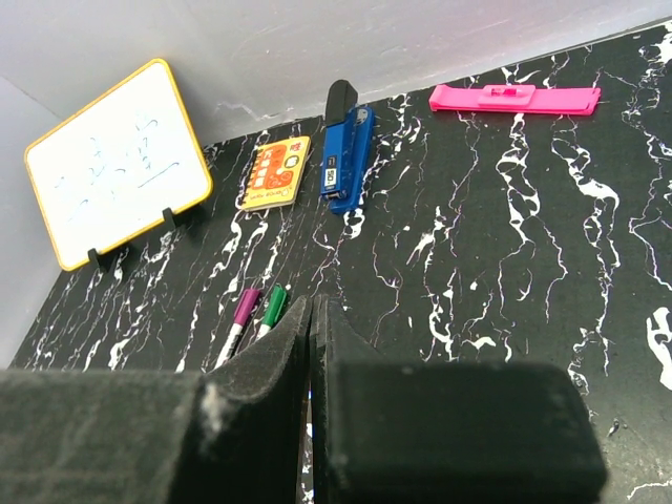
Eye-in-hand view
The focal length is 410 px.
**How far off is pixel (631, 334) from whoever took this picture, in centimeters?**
26.5

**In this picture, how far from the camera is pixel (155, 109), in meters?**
0.566

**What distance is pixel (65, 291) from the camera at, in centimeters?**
65.9

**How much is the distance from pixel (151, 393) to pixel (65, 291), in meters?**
0.757

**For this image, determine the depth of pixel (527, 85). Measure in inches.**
15.4

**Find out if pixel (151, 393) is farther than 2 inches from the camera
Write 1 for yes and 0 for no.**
0

